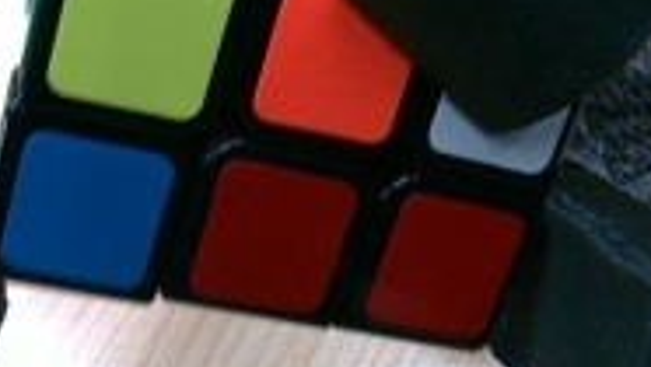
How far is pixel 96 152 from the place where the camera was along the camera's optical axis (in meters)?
0.074

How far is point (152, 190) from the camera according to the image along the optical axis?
76 millimetres

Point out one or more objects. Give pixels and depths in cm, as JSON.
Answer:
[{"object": "cube", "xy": [208, 61], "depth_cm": 7.4}]

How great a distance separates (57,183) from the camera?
7.3cm

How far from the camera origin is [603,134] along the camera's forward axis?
18.0cm

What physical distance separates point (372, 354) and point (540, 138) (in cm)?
11.2

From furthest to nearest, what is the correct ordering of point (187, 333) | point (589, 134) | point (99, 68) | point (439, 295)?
point (187, 333)
point (589, 134)
point (439, 295)
point (99, 68)

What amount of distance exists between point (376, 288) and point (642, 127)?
11.2 centimetres

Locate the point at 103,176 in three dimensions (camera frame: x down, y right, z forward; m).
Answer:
(-0.001, -0.023, 0.074)

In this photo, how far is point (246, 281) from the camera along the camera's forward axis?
84 millimetres

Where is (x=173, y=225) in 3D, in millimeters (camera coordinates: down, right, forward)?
(4, -16, 78)

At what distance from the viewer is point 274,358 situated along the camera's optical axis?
0.196m

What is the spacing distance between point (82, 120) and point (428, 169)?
3.7cm

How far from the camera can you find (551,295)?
0.086 meters

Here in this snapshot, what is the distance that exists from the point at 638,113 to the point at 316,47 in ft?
0.403

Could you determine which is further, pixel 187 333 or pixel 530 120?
pixel 187 333

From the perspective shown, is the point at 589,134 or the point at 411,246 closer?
the point at 411,246

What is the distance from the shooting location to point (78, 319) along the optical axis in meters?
0.231
